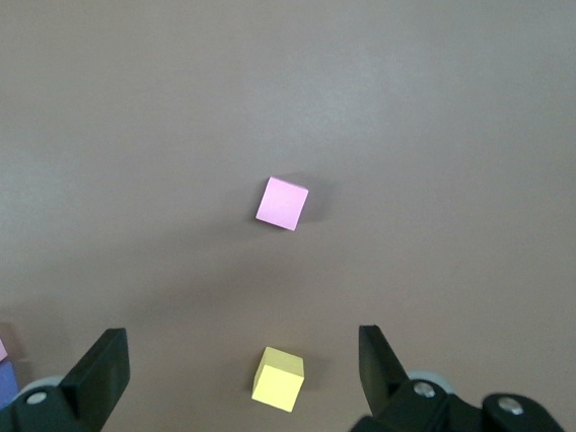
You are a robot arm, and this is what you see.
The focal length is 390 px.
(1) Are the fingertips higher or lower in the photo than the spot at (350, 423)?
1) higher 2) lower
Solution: 1
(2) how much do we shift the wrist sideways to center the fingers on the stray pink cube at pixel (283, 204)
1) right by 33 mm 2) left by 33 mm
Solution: 1
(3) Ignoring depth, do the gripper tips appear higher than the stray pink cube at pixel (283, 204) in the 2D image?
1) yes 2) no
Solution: 2
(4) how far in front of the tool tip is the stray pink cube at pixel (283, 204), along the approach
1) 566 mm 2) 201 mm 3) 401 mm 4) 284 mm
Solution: 3
